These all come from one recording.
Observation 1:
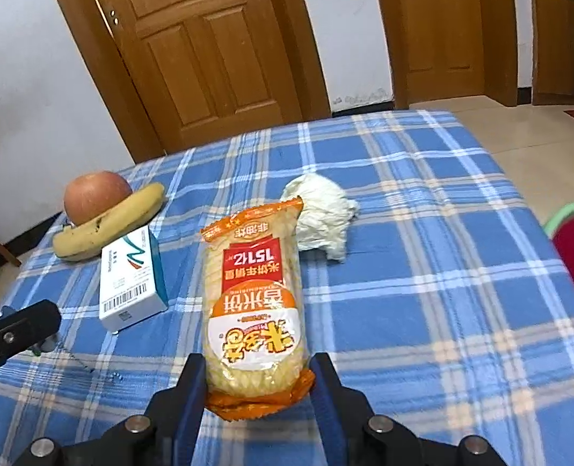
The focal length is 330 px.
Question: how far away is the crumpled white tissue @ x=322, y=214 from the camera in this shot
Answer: 20.8cm

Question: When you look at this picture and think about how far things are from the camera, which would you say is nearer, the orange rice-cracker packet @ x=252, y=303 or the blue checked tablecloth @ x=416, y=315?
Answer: The orange rice-cracker packet

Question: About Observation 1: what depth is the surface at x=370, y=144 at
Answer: 33.3cm

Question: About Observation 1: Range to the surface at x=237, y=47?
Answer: 147.6cm

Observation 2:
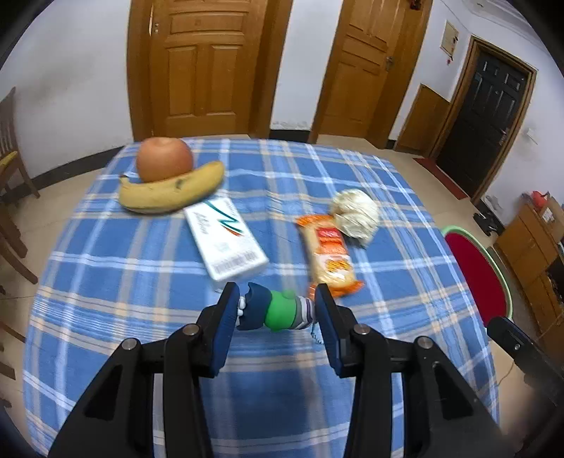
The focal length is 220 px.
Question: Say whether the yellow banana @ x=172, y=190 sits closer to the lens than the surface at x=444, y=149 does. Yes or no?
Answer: Yes

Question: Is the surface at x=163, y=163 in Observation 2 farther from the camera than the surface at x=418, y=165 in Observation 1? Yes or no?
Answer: No

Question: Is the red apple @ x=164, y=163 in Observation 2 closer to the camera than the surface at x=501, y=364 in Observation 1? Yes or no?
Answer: No

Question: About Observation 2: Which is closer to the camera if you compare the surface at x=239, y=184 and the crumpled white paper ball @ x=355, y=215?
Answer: The crumpled white paper ball @ x=355, y=215

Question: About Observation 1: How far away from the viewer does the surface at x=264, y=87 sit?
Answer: 163.4cm

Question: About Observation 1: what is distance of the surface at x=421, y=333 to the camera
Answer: 16.7cm

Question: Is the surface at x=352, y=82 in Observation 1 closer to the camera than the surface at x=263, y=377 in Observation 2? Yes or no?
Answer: No

